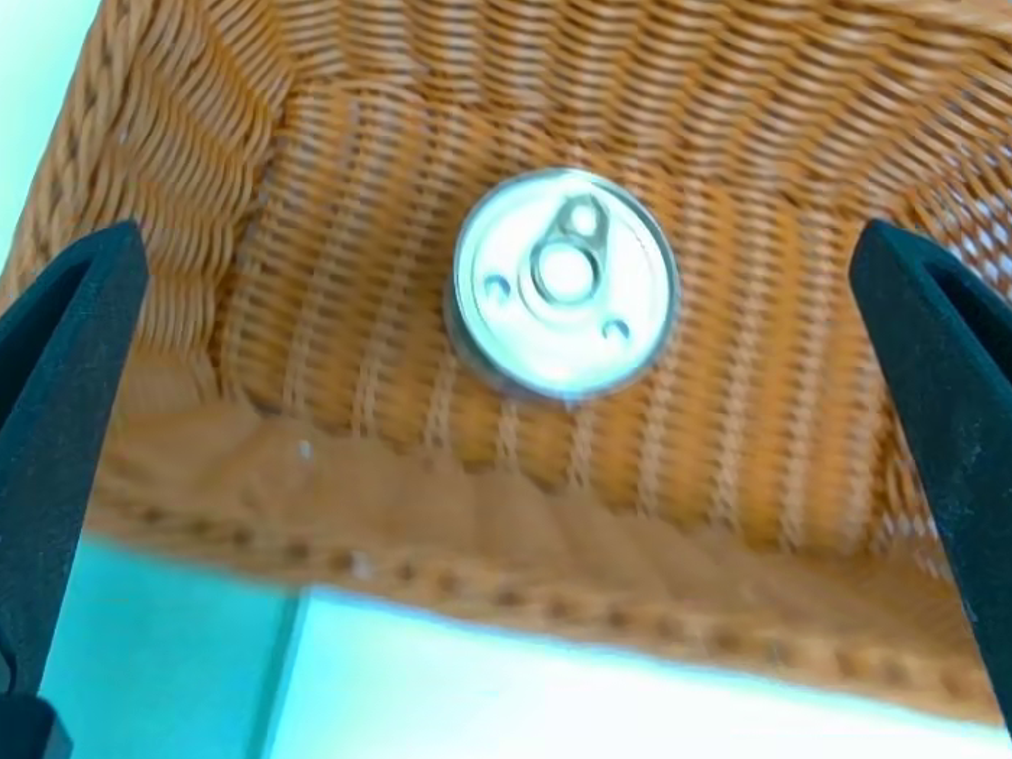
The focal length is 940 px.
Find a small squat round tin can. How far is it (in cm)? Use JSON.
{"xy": [563, 269], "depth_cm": 28.0}
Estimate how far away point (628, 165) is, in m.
0.330
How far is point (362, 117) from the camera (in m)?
0.325
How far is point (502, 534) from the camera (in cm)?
24.3
